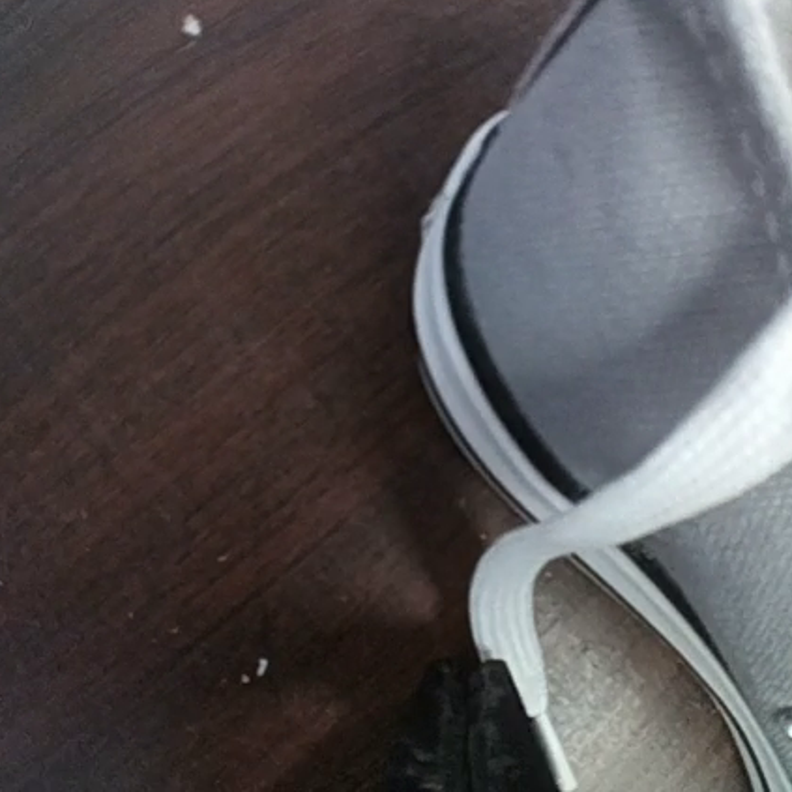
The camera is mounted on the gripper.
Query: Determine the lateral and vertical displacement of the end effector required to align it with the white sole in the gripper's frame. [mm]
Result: right: 0, up: 46
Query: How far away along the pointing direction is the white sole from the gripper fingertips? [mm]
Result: 9
